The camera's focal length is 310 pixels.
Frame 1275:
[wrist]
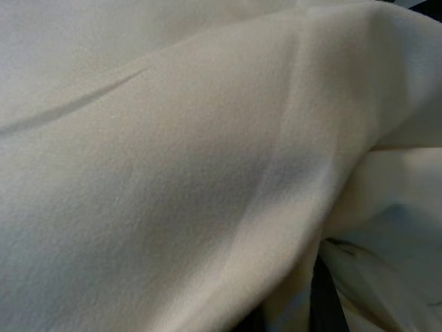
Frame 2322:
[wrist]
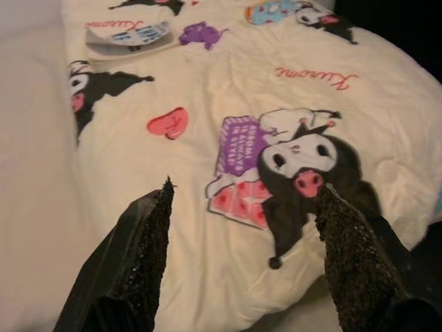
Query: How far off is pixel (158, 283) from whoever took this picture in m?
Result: 0.09
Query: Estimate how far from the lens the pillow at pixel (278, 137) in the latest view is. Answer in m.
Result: 0.47
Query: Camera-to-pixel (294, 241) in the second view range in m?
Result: 0.41
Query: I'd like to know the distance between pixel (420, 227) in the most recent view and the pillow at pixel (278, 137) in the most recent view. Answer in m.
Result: 0.26
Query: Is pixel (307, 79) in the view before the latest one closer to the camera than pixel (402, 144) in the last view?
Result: yes
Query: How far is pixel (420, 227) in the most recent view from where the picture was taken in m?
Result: 0.48
